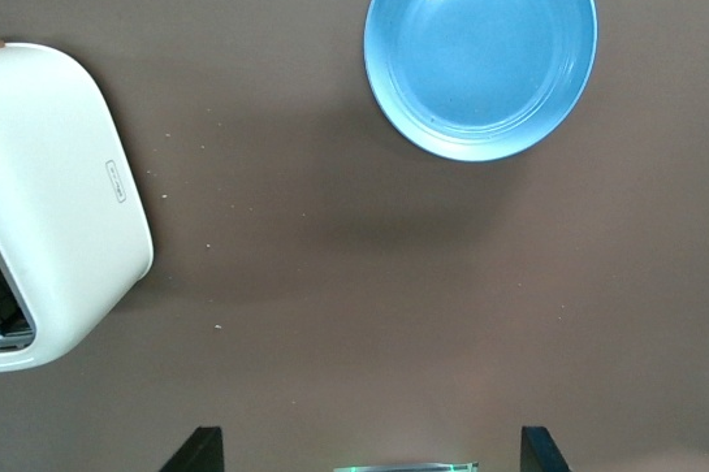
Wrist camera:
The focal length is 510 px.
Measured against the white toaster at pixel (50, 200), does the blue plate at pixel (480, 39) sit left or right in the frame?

right

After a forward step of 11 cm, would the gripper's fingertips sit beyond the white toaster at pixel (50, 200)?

no

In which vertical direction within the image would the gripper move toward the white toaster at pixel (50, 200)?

up

